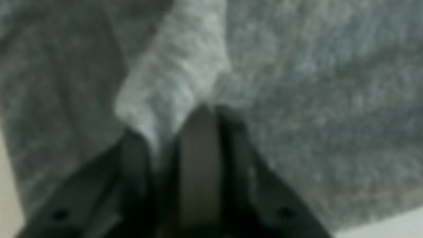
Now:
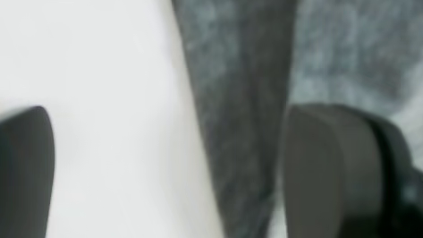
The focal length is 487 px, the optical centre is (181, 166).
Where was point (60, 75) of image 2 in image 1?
out of view
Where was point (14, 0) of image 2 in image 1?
out of view
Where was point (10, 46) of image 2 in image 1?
out of view
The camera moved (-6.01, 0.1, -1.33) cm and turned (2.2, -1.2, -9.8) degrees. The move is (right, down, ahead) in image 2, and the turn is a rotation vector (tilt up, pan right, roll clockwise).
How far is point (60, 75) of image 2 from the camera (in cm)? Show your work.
In image 1: out of view, so can't triangulate
Depth ≈ 21.0 cm
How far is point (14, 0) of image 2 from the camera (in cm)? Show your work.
In image 1: out of view, so can't triangulate
Depth ≈ 21.2 cm
